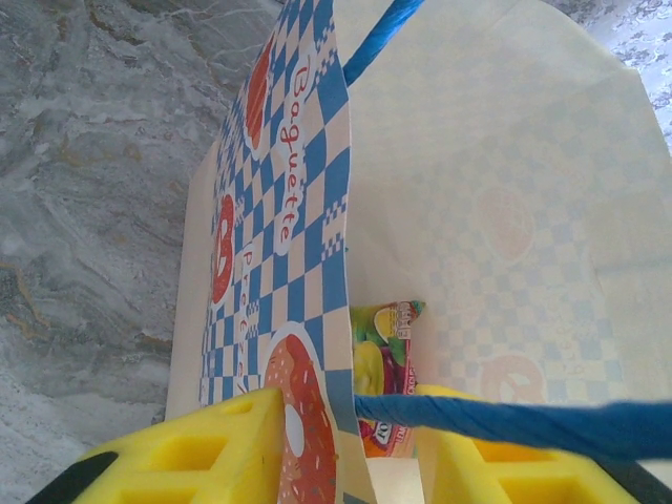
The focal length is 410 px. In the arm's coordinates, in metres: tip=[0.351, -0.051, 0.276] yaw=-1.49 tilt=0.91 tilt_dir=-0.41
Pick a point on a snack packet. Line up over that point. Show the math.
Snack packet: at (381, 328)
Where the gripper would land: (347, 407)
Error right in the picture ≈ 0.135 m
Error up in the picture ≈ 0.049 m
Picture right, in the arm's axes = (cos(yaw), sin(yaw)) = (cos(-1.49), sin(-1.49)) = (0.081, -0.997)
Picture up, in the arm's axes = (-sin(yaw), cos(yaw)) = (0.997, 0.081)
Move = error right · picture right + error up · picture up = 0.135 · (0.081, -0.997) + 0.049 · (0.997, 0.081) = (0.060, -0.131) m
Goal = tip + move = (0.351, -0.051) + (0.060, -0.131) = (0.411, -0.182) m
Distance to move = √(0.060² + (-0.131)²) = 0.144 m
Lined up before moving (within 0.02 m)? 0.144 ≥ 0.02, so no
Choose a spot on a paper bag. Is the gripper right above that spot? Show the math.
Paper bag: at (502, 198)
Where the gripper would land: (347, 407)
Error right in the picture ≈ 0.164 m
Error up in the picture ≈ 0.123 m
Picture right, in the arm's axes = (cos(yaw), sin(yaw)) = (cos(-1.49), sin(-1.49)) = (0.081, -0.997)
Picture up, in the arm's axes = (-sin(yaw), cos(yaw)) = (0.997, 0.081)
Move = error right · picture right + error up · picture up = 0.164 · (0.081, -0.997) + 0.123 · (0.997, 0.081) = (0.136, -0.154) m
Goal = tip + move = (0.351, -0.051) + (0.136, -0.154) = (0.487, -0.205) m
Distance to move = √(0.136² + (-0.154)²) = 0.205 m
Lined up (within 0.02 m)? 0.205 ≥ 0.02, so no
